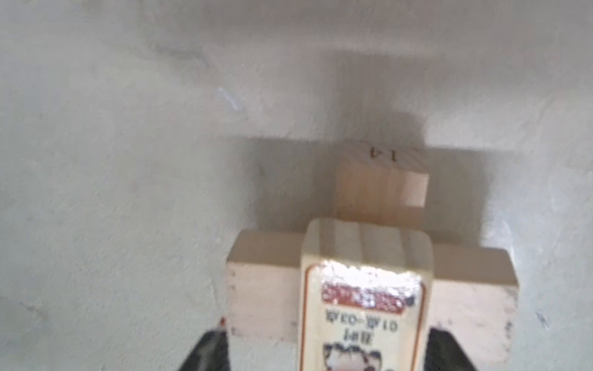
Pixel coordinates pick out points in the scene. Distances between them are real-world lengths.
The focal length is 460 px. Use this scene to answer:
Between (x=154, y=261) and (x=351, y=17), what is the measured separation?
10.6 cm

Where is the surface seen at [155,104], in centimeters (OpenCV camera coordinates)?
(-4.3, -2.5, 14.6)

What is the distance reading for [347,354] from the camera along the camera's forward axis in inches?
4.57

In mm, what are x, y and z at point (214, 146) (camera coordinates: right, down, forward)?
(-25, -13, 149)

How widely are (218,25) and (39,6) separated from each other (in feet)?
0.184

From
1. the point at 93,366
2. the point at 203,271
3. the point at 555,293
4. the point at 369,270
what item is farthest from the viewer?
the point at 93,366

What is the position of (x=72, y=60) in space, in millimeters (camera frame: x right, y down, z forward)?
(-69, -37, 145)

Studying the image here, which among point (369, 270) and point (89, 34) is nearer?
point (369, 270)

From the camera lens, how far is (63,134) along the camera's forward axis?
15.8cm

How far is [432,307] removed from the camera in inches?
4.89

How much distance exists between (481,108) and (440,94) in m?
0.012

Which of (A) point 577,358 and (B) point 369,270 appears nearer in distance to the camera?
(B) point 369,270

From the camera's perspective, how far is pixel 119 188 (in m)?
0.163

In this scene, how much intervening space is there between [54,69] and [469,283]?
134mm

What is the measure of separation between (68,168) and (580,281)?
0.168 metres

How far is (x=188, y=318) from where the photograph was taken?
0.601ft

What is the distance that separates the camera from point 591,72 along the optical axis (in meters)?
0.116

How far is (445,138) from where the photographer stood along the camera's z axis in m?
0.133

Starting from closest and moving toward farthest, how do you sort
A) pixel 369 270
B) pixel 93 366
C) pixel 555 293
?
pixel 369 270 → pixel 555 293 → pixel 93 366

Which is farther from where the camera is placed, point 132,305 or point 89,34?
point 132,305

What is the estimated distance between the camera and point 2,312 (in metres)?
0.201

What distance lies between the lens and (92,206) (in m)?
0.169

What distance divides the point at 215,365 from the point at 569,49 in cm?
10.9
